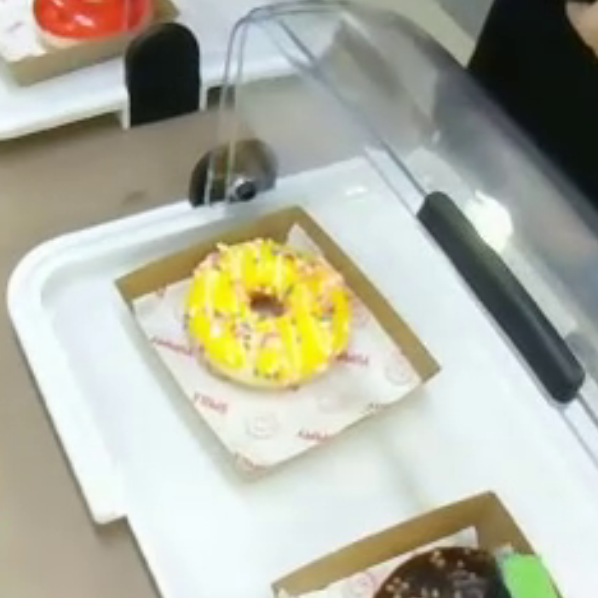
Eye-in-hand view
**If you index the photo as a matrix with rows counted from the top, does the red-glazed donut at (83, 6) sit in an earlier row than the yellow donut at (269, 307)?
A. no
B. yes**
B. yes

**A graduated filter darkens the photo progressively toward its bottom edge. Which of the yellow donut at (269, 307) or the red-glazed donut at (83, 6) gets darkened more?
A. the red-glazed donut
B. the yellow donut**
B. the yellow donut

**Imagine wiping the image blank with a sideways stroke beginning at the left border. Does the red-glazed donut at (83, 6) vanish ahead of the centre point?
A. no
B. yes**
B. yes

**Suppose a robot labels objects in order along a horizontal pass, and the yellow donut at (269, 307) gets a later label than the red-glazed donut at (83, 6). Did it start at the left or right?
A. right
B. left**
B. left

